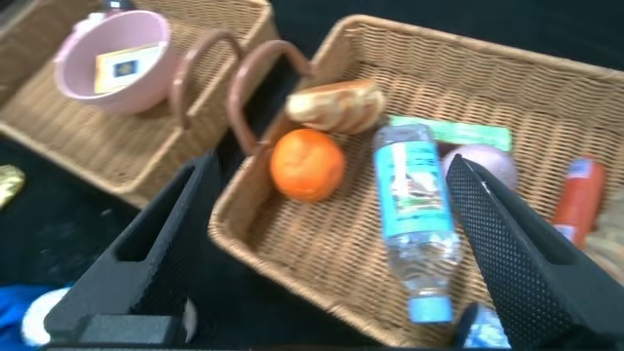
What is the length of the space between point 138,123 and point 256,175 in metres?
0.230

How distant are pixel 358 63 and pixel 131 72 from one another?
30.1 cm

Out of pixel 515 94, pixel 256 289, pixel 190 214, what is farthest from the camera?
pixel 515 94

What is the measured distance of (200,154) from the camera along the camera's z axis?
1.255 feet

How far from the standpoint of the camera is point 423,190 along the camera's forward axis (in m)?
0.270

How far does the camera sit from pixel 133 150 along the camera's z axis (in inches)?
16.33

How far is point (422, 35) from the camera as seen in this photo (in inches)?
13.67

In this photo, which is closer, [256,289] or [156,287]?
[156,287]

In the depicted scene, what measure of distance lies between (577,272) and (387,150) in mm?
224

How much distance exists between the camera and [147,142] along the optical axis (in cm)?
41.6

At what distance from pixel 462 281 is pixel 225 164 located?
0.288 m

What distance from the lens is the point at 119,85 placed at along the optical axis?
41.4 centimetres

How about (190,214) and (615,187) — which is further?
(615,187)

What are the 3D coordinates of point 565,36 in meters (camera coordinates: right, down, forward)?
(0.314, -0.174, 0.384)

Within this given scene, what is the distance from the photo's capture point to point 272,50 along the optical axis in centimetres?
29.5

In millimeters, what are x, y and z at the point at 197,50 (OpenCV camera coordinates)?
(-106, -121, 298)

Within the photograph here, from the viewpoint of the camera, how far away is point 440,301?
24.2 cm

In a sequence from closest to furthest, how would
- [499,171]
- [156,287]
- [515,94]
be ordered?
1. [156,287]
2. [499,171]
3. [515,94]

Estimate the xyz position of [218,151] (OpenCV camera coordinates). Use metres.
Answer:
(-0.115, -0.034, 0.403)

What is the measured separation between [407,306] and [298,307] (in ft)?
0.329

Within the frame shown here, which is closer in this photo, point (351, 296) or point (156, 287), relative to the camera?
point (156, 287)

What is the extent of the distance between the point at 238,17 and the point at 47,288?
0.412 metres

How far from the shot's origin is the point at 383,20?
14.12 inches
